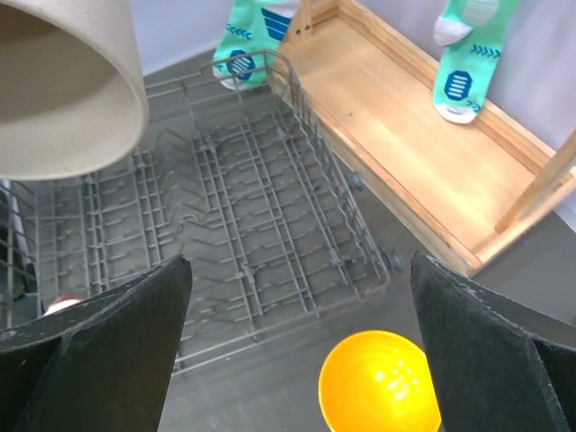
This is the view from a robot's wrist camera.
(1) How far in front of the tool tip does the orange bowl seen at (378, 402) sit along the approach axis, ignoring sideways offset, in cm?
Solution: 3
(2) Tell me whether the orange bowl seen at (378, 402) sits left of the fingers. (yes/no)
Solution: No.
